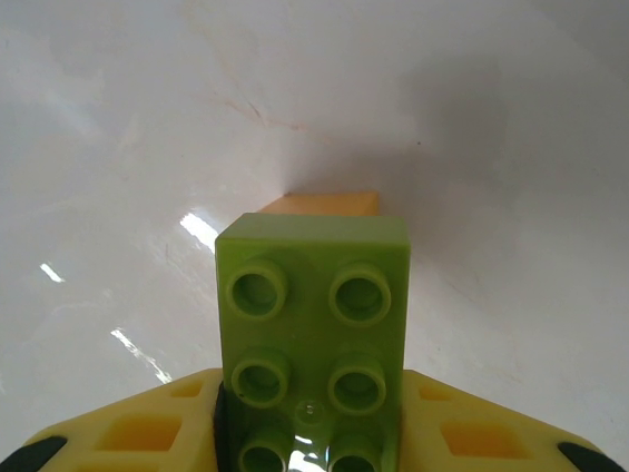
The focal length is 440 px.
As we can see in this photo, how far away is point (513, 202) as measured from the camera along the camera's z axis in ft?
0.418

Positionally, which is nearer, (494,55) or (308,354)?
(308,354)

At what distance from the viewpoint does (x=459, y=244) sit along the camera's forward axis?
0.443 ft

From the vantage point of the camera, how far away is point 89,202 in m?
0.167

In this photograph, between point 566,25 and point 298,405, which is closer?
point 298,405

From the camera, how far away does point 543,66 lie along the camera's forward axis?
0.116 metres

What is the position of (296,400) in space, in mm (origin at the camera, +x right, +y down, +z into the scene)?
(-3, 29, 78)

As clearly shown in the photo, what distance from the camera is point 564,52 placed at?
11.4 centimetres

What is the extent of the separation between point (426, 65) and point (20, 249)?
178 millimetres

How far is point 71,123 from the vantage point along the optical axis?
15.9cm

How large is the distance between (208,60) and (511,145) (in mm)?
96

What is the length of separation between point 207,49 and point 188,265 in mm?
76

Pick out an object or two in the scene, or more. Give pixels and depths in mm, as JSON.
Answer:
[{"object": "orange lego brick", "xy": [323, 203], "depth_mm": 131}, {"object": "lime green lego brick", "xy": [312, 346], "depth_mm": 75}]

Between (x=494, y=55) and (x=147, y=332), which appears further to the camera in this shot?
(x=147, y=332)

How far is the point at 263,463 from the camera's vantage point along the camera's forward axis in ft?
0.262

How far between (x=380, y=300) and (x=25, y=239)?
6.85 inches

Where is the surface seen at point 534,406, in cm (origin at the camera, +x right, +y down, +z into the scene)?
(7.2, 5.6, 14.4)

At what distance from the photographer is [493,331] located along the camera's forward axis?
14.0 cm
